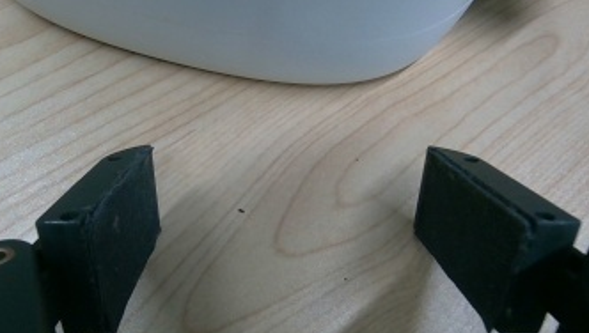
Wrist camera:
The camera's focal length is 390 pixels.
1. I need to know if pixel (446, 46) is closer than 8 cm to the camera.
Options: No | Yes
No
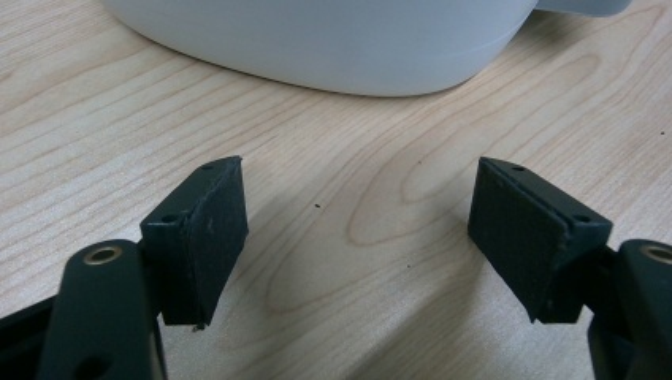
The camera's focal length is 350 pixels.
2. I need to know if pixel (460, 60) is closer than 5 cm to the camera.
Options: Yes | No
No
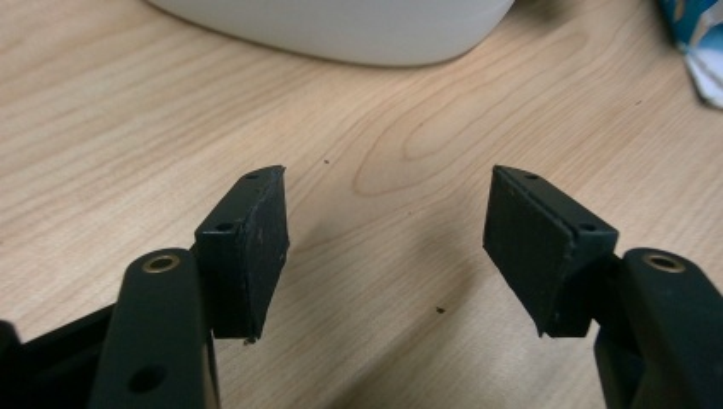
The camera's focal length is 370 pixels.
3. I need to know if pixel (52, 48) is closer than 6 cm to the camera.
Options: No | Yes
No
